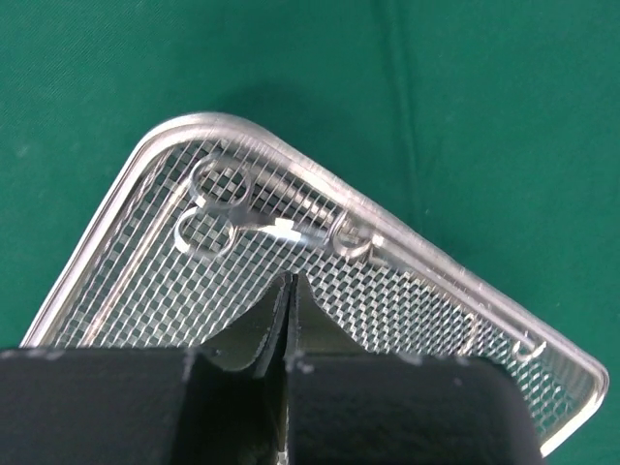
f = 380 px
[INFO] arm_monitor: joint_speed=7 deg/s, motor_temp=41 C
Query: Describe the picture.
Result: A black gripper is above a metal mesh tray holding scissor-like metal instruments, set on a green cloth.
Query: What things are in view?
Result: Metal mesh tray, scissor-like instruments, green cloth, black gripper
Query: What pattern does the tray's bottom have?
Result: A wire mesh grid
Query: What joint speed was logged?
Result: The logged joint speed was 7 deg/s.
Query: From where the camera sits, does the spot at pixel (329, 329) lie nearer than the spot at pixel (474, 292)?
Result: Yes
